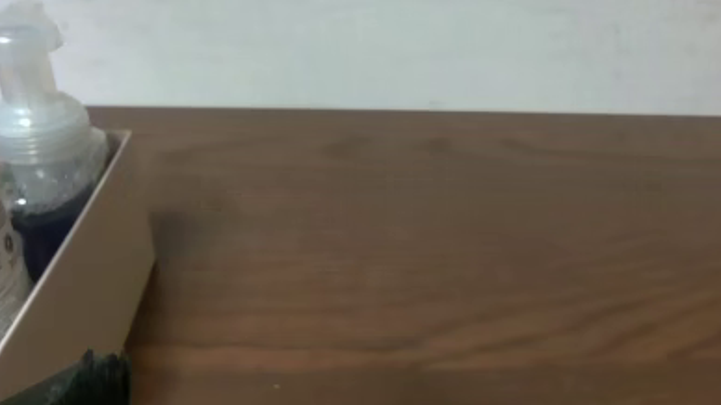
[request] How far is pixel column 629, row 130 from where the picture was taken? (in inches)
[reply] Depth: 23.2in.
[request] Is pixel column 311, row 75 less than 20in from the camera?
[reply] No.
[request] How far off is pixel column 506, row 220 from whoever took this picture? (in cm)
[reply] Depth: 45.0cm.
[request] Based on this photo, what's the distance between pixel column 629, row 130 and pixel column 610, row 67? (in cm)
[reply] My estimate is 6.9cm.
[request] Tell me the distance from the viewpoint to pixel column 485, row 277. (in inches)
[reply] The camera is 15.4in from pixel column 485, row 277.
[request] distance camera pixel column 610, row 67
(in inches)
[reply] Roughly 23.5in.
